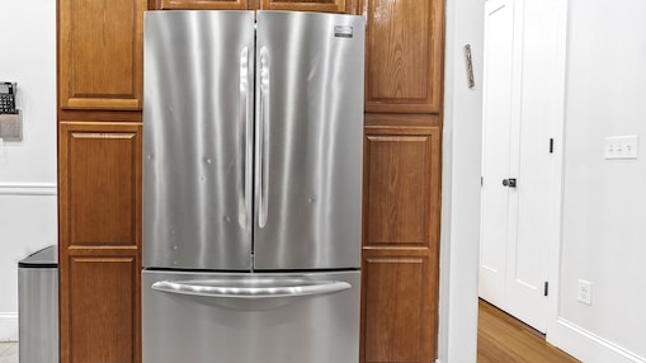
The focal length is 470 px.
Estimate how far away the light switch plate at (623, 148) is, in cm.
238.5
